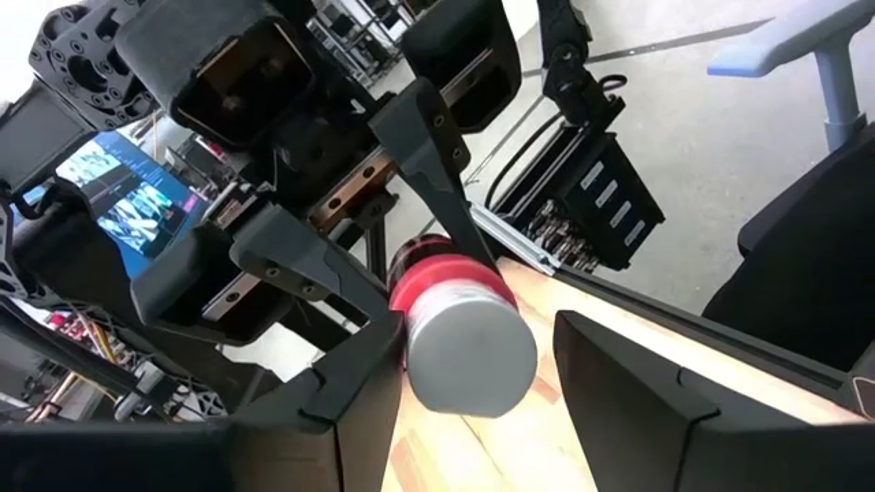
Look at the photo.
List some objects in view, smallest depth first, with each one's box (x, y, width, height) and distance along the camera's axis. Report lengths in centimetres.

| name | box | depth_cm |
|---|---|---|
| black office chair | [703, 0, 172, 372] | 48.1 |
| black metal box | [495, 126, 169, 145] | 61.4 |

